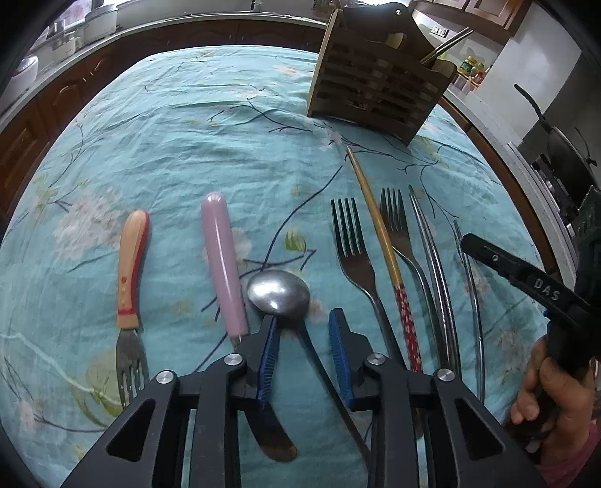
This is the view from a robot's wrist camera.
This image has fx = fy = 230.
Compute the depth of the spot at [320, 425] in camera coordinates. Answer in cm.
It's 10.3 centimeters away.
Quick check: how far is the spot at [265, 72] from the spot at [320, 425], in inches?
My estimate is 17.1 inches.
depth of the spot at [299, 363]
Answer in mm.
Looks like 117 millimeters.
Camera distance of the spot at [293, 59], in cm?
It's roughly 34.7 centimeters from the lens.
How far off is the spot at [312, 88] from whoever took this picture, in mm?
Estimated at 215 millimeters.
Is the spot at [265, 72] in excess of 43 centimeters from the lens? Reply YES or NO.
NO
